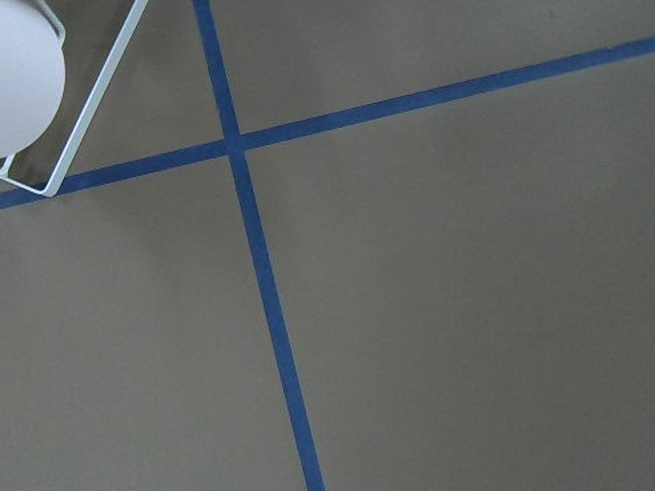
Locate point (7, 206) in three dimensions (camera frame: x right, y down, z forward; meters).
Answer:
(-0.189, -0.023, 0.357)

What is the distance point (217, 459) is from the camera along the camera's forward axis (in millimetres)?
358

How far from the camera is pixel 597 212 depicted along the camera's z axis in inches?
14.83

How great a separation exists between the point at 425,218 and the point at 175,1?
0.655ft

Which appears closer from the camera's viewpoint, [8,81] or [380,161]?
[8,81]

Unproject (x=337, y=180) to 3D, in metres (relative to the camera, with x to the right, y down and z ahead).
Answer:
(0.006, -0.039, 0.369)

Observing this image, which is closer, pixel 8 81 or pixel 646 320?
pixel 8 81

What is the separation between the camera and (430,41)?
0.377 meters

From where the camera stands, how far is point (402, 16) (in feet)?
1.235

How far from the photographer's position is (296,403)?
0.362m

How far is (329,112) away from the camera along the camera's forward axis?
371mm

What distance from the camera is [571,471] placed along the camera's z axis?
0.368 meters

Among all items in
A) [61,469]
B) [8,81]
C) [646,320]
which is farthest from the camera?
[646,320]

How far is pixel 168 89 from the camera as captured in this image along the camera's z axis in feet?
1.202

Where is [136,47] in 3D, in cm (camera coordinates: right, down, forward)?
(-11.5, -11.9, 36.6)

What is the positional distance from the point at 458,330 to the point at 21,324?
256 mm

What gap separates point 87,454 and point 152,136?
0.190 m

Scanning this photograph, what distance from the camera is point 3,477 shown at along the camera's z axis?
0.350 metres

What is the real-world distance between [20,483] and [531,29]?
15.91 inches

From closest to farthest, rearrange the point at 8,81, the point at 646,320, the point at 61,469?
the point at 8,81 → the point at 61,469 → the point at 646,320

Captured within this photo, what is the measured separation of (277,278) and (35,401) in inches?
6.19

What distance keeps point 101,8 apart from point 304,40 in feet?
0.404
